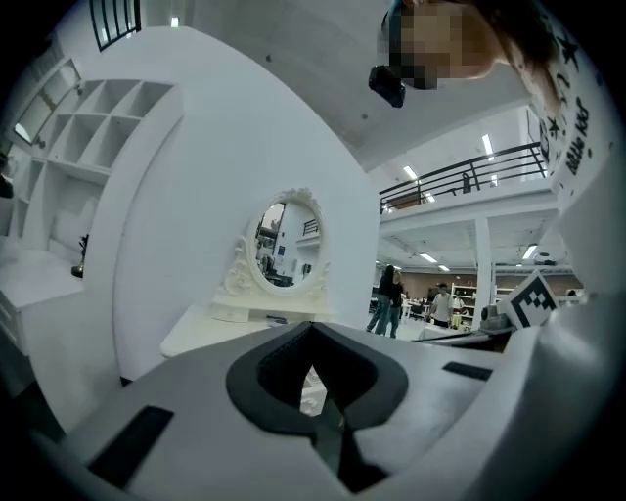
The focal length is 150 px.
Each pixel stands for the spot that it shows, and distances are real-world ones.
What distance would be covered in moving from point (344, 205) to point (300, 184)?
409 mm

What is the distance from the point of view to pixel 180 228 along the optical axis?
0.620m

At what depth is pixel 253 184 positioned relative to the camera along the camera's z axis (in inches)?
32.31

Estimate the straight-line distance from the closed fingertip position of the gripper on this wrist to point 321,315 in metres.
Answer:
0.805

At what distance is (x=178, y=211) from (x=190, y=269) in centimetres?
31.5

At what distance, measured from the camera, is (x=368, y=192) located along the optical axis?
4.481 ft

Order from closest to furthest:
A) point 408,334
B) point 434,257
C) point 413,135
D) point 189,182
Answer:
point 189,182 < point 413,135 < point 408,334 < point 434,257

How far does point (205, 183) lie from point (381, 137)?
4.962m

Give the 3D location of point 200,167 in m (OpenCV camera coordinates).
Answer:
(-0.645, -0.477, 0.661)

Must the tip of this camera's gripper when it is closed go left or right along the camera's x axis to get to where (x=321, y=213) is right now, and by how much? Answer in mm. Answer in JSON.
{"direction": "right", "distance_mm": 52}

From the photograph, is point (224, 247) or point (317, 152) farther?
point (317, 152)

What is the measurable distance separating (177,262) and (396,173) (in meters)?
6.357

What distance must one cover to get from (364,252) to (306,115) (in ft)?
4.373

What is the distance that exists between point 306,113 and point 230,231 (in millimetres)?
1214

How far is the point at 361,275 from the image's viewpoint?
1243 mm

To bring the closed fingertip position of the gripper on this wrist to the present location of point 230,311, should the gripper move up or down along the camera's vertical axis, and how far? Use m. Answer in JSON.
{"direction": "down", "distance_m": 0.225}

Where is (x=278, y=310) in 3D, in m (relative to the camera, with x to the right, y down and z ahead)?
(-0.177, 0.309, 0.723)

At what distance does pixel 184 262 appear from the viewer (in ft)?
2.060

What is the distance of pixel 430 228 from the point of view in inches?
102.31

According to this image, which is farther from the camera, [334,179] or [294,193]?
[334,179]

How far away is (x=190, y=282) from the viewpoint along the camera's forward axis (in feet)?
2.096

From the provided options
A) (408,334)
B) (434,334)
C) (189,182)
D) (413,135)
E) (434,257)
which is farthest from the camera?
(434,257)

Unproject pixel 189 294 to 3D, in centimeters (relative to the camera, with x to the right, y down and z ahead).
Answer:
(-64.9, 22.8, 63.1)

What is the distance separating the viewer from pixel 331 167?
112.8 centimetres

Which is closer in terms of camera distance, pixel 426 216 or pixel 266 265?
pixel 266 265

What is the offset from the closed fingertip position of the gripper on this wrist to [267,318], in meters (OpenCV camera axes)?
(-0.259, 0.325, 0.656)

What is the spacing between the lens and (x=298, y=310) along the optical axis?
2.607ft
